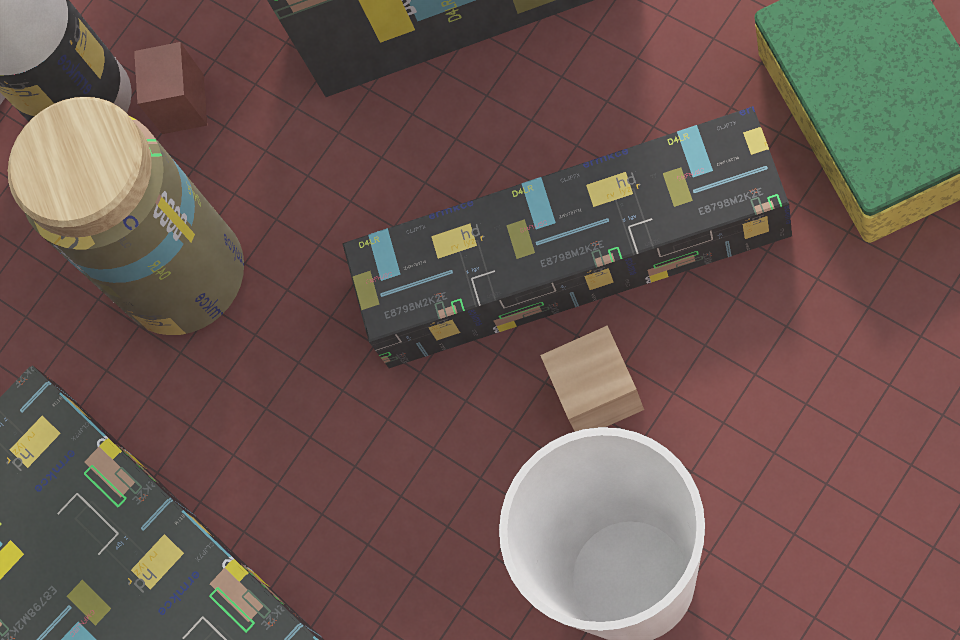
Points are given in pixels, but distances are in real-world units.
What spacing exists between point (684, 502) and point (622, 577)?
0.078m

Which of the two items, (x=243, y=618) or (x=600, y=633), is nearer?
(x=600, y=633)

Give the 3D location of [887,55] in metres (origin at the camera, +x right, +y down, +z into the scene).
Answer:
(0.171, -0.111, 0.812)

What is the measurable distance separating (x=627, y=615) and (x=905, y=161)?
0.718 ft

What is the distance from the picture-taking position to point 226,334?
869 mm

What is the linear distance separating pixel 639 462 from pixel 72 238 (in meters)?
0.240

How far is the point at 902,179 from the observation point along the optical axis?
793 mm

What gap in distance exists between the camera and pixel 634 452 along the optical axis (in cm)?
72.8

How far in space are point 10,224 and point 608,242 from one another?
292 mm

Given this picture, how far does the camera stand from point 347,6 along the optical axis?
2.728ft

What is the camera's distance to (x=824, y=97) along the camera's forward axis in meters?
0.812

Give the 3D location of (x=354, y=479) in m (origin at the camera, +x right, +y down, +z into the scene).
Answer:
(-0.054, 0.069, 0.835)

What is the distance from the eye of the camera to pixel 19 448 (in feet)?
2.738

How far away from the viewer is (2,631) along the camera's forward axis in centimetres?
80.9

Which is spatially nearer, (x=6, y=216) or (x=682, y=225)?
(x=682, y=225)

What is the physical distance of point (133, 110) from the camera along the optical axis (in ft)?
3.003

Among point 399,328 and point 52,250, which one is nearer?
point 399,328
